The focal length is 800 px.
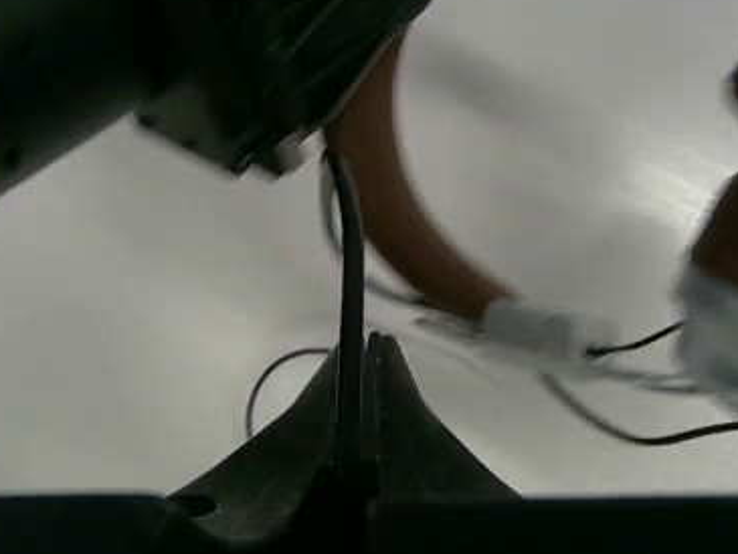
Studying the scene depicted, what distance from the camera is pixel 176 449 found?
0.389 m

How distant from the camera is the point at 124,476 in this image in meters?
0.394

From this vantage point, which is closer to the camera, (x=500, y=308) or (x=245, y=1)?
(x=245, y=1)

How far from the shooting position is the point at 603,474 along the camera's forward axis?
35.2cm

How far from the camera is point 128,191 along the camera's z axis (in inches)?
15.83

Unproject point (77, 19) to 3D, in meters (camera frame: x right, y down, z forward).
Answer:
(-0.054, -0.047, 0.147)

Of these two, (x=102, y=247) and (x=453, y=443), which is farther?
(x=102, y=247)

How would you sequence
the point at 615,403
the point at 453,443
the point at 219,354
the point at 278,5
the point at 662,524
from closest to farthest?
the point at 662,524, the point at 453,443, the point at 278,5, the point at 615,403, the point at 219,354

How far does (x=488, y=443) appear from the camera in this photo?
0.362 meters

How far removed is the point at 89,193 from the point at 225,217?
0.073 meters

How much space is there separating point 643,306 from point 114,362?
25.3 cm

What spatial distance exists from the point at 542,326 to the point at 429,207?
17.8 cm

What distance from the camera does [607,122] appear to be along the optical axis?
36.0 centimetres

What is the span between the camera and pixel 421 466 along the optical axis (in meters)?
0.086

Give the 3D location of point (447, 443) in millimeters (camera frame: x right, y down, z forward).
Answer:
(9, 19, 94)

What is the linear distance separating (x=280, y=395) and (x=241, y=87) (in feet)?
0.761

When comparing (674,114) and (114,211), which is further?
(114,211)

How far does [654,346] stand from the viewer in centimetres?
35.0

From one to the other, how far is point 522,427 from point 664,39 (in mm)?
188

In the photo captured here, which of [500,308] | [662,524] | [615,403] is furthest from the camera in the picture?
[615,403]

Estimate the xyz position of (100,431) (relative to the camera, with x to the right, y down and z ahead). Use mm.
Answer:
(-131, 76, 397)

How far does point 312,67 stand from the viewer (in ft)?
0.651

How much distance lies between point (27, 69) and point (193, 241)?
252 millimetres
